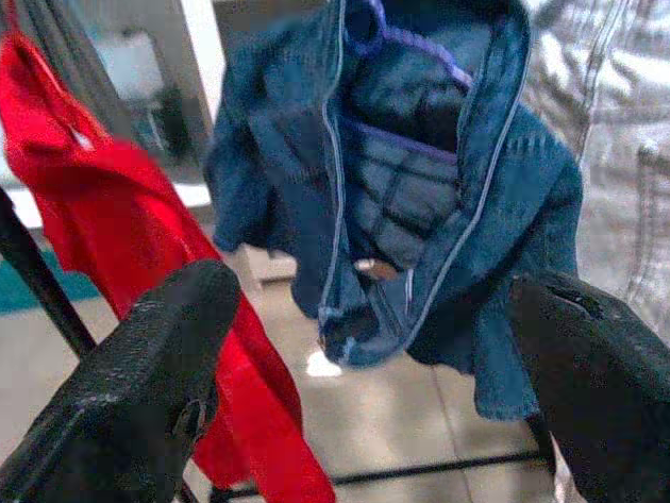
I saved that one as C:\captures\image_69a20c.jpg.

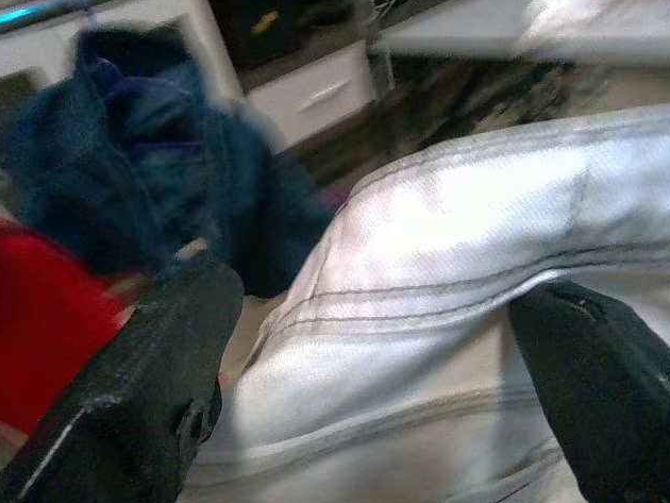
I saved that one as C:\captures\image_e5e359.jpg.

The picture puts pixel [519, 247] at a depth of nine centimetres.
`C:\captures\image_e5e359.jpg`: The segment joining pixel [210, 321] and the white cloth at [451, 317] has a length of five centimetres.
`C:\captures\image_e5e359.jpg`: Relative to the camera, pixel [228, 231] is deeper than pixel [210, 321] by forty centimetres.
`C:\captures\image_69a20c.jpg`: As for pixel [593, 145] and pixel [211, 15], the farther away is pixel [211, 15].
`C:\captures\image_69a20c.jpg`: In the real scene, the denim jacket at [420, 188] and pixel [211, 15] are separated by seventy-six centimetres, point to point.
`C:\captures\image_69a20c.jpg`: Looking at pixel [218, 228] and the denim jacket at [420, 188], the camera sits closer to the denim jacket at [420, 188].
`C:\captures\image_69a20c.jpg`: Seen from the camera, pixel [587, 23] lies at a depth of thirty-two centimetres.
